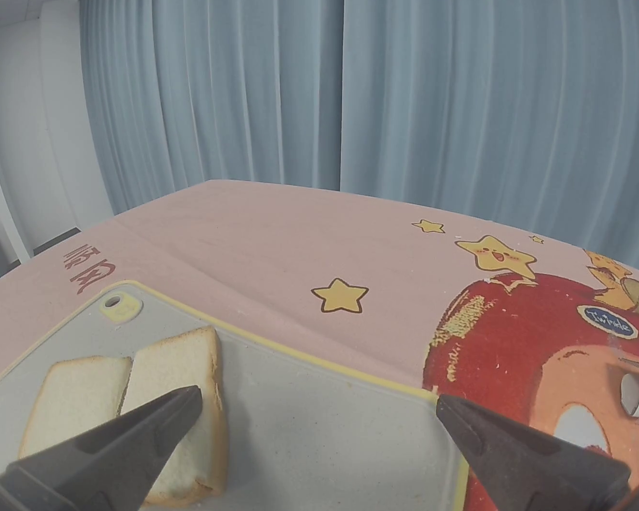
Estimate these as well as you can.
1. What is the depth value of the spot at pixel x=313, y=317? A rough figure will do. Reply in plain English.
Close to 15 cm.
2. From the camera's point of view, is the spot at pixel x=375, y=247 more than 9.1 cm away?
yes
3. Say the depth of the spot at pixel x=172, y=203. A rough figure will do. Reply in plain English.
Depth: 38 cm.
